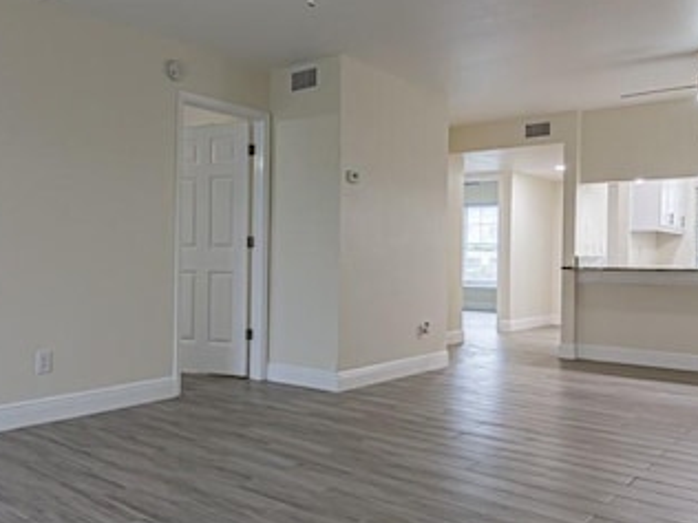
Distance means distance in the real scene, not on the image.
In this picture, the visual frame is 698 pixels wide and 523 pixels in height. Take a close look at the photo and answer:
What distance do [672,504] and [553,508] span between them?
0.56 meters

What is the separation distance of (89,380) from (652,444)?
11.4ft

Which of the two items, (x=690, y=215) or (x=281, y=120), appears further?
(x=690, y=215)

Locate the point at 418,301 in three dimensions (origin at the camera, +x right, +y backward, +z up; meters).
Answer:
(0.61, -6.01, -0.38)

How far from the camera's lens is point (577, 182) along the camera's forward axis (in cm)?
722

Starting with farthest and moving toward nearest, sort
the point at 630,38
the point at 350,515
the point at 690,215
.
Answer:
the point at 690,215
the point at 630,38
the point at 350,515

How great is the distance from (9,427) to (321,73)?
3449 mm

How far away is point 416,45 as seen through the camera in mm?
4820

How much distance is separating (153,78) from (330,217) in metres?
1.69

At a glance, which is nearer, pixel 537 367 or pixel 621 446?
pixel 621 446

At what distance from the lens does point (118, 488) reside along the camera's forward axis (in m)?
2.72

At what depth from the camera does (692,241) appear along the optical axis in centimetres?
893

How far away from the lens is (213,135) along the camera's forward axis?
5499mm

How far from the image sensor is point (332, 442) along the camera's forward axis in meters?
3.61

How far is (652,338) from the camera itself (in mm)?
6876

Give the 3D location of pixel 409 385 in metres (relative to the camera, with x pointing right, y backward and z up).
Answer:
(0.48, -5.34, -1.04)

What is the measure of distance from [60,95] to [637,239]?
7.30 m

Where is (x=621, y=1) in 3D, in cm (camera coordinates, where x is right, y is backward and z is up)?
(160, -409, 156)

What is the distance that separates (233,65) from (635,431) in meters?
3.88

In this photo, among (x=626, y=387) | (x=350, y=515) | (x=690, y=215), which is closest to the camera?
(x=350, y=515)

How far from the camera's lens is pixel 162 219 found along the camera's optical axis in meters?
4.47

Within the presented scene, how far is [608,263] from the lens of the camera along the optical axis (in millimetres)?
8307

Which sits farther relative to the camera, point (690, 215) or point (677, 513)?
point (690, 215)
